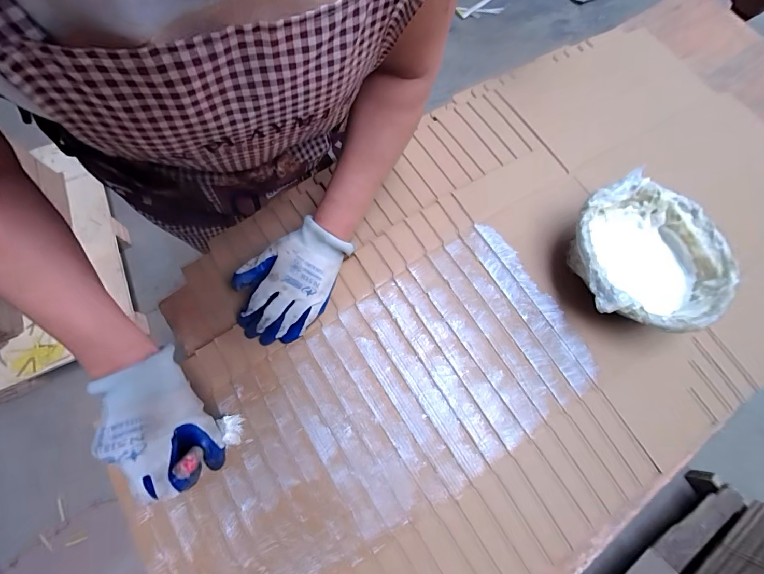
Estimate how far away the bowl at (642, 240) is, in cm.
46.1
